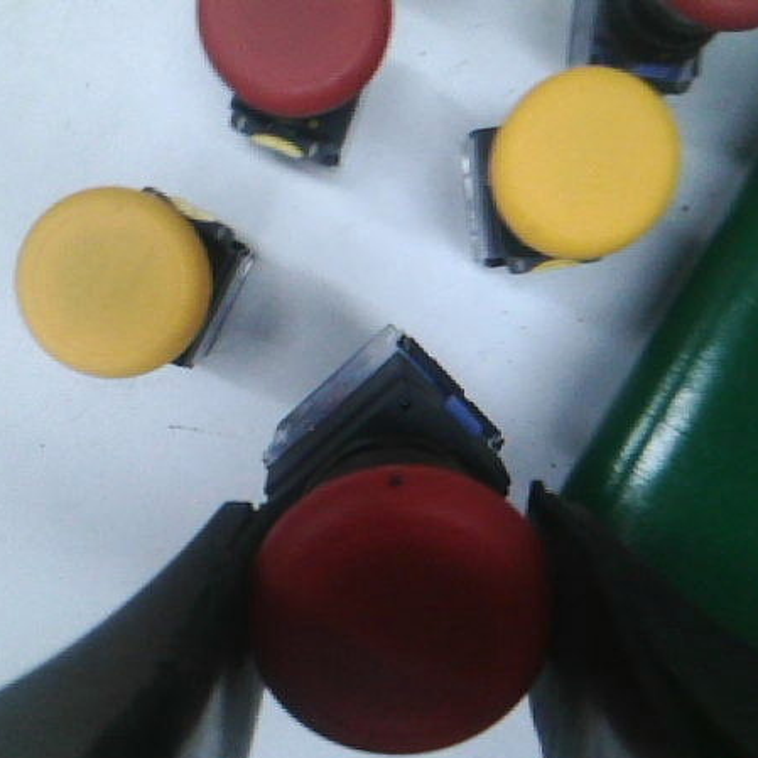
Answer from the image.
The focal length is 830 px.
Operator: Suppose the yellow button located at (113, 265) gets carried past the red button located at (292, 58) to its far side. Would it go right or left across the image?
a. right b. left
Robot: a. right
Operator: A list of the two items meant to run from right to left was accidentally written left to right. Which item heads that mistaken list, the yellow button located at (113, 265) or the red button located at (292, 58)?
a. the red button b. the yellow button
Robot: b. the yellow button
